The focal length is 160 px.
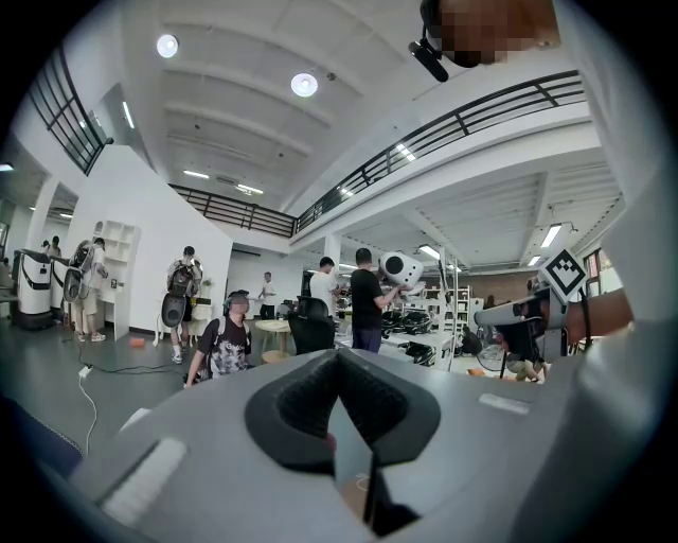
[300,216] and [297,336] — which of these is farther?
[300,216]

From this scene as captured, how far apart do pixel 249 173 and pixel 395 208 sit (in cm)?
695.4

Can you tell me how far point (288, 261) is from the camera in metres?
5.978

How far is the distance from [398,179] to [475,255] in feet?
13.911

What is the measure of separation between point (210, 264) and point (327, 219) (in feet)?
8.097

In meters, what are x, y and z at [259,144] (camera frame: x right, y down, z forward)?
(-2.863, -4.531, 4.533)

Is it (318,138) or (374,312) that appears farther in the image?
(318,138)

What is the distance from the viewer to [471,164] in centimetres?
117.4

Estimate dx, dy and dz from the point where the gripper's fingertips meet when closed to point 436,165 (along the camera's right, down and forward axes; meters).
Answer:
(1.123, -1.247, 1.354)

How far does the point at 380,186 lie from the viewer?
2.073 metres

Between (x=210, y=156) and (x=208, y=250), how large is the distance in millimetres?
5333

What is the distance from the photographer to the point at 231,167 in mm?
5317

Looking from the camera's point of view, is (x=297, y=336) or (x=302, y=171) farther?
(x=302, y=171)

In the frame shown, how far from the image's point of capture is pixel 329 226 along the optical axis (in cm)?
320.6

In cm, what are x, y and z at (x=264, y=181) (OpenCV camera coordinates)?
(-344.6, -411.2, 649.8)

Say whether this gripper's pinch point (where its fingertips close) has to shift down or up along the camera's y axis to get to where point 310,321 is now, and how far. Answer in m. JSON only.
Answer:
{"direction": "down", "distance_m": 0.354}

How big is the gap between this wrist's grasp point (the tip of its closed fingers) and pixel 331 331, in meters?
1.123

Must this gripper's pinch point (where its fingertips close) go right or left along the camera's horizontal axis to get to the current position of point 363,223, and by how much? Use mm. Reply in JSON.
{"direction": "right", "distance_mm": 419}

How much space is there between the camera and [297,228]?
213.66 inches

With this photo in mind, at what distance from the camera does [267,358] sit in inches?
68.78

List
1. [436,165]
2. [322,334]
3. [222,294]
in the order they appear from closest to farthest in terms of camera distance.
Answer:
[322,334] → [436,165] → [222,294]

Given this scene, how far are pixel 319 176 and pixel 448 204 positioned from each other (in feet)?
13.657

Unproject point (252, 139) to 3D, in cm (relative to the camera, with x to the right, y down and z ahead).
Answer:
(-300.2, -458.6, 426.1)

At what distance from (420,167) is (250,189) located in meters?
7.479

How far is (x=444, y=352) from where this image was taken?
1832 mm

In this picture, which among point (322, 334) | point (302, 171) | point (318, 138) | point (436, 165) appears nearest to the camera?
point (322, 334)

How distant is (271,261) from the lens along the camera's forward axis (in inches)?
218.72
